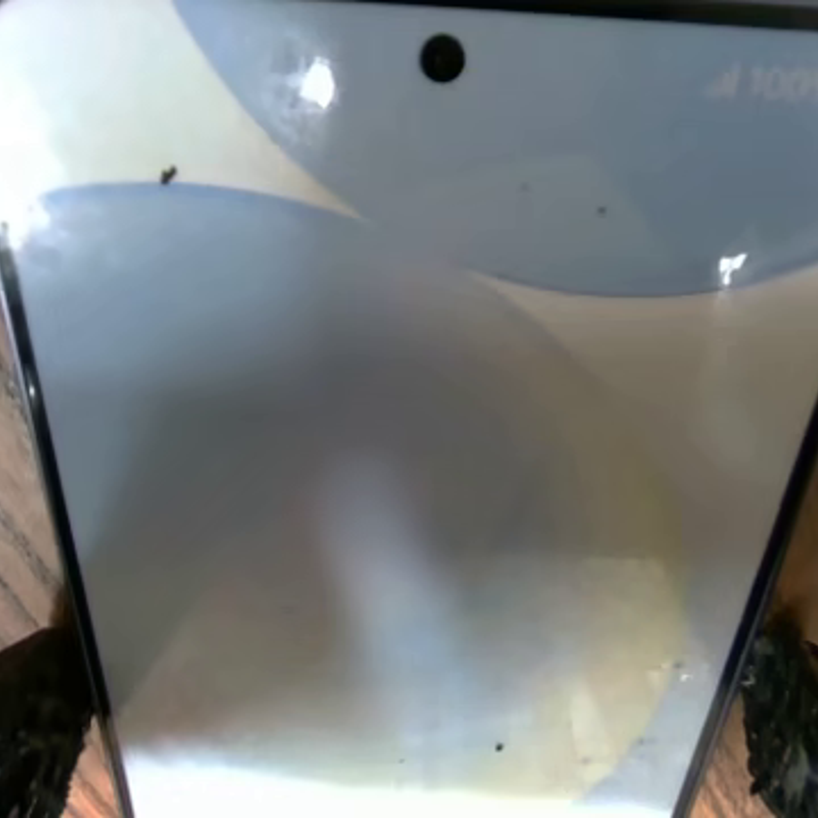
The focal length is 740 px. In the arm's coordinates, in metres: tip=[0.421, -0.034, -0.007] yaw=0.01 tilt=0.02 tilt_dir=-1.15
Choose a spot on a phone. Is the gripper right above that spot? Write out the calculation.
Phone: pixel (439, 253)
Where the gripper would land: (422, 671)
Gap right in the image ≈ 0.002 m
Gap up in the image ≈ 0.056 m
Image right, in the arm's axes = (cos(yaw), sin(yaw)) = (cos(0.01), sin(0.01)) = (1.000, 0.010)
Image up, in the arm's axes = (-sin(yaw), cos(yaw)) = (-0.010, 1.000)
Move = gap right × image right + gap up × image up = 0.002 × (1.000, 0.010) + 0.056 × (-0.010, 1.000) = (0.001, 0.056) m
Goal = tip + move = (0.421, -0.034) + (0.001, 0.056) = (0.422, 0.022) m
Distance to move = √(0.001² + 0.056²) = 0.056 m
Lined up (within 0.02 m)? 0.056 ≥ 0.02, so no
